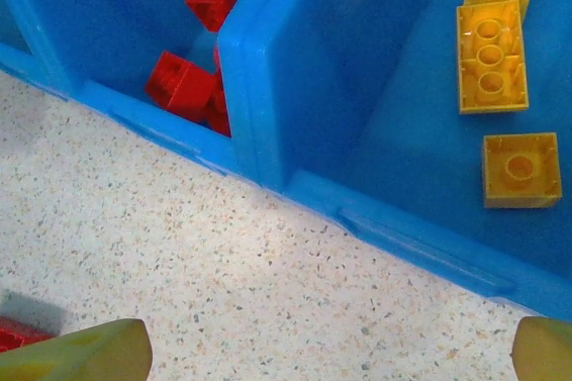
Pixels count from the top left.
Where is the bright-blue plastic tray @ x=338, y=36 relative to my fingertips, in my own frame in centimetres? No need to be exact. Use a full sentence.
Getting the fingertips onto the bright-blue plastic tray requires moving 0 centimeters to the right, 6 centimeters up and 11 centimeters forward.

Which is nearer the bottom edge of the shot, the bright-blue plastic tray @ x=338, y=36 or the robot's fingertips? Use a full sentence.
The robot's fingertips are nearer the bottom of the shot than the bright-blue plastic tray @ x=338, y=36.

